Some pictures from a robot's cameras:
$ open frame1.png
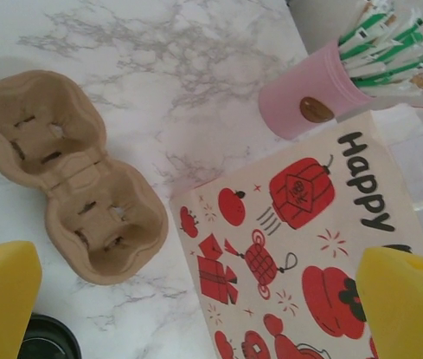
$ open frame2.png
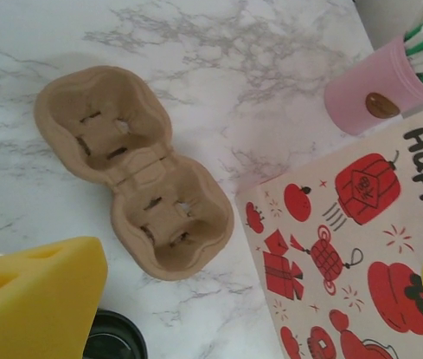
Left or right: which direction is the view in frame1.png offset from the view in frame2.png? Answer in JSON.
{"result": "right"}
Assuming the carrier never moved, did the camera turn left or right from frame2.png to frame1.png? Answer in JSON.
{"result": "right"}
